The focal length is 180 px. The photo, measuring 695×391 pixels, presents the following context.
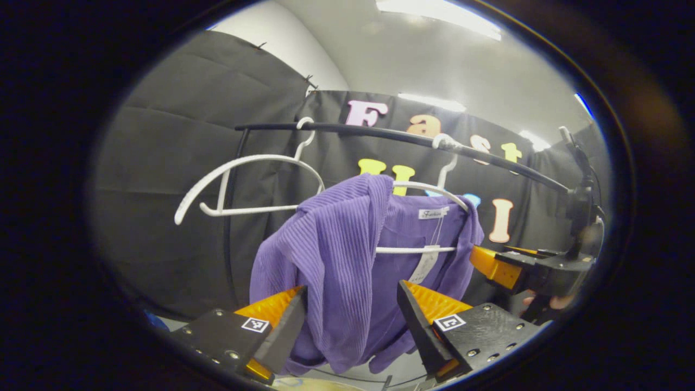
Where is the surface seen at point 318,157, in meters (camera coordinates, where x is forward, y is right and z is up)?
(1.050, -0.182, 0.296)

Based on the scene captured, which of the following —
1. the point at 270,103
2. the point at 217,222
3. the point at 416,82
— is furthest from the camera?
the point at 416,82

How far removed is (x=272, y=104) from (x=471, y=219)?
1.231 meters

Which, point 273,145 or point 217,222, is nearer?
point 217,222

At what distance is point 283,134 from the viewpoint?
1036 mm

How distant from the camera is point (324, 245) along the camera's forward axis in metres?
0.135

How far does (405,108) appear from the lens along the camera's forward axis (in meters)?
1.028

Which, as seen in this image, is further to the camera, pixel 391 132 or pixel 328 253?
pixel 391 132

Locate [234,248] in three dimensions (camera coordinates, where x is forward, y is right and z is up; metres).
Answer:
(0.757, -0.611, -0.305)

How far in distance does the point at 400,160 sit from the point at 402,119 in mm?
354

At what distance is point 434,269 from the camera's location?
0.851ft

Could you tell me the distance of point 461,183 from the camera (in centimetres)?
87.7

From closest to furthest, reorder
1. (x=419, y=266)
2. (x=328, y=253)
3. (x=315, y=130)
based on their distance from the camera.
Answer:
1. (x=328, y=253)
2. (x=419, y=266)
3. (x=315, y=130)

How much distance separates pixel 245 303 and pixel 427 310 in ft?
3.713

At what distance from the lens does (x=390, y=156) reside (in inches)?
39.66

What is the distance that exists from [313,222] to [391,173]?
0.927 meters

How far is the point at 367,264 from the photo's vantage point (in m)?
0.144

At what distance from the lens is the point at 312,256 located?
0.127m

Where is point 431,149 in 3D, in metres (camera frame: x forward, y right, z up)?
(0.962, 0.525, 0.355)

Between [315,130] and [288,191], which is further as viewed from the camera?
[288,191]

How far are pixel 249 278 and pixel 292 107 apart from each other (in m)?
1.336

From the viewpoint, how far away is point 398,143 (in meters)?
1.009

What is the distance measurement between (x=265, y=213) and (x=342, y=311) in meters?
0.933
